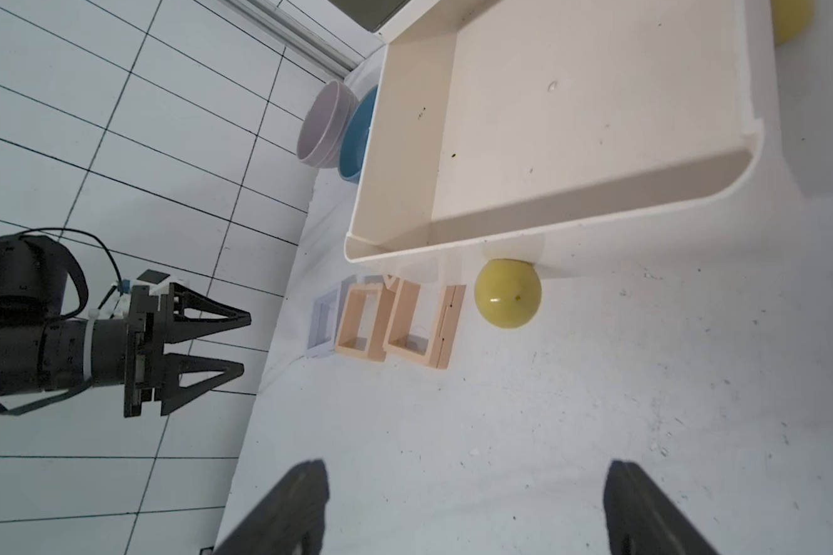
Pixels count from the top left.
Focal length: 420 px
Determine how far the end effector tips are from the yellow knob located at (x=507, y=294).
roughly 85 millimetres
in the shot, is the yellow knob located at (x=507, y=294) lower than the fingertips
no
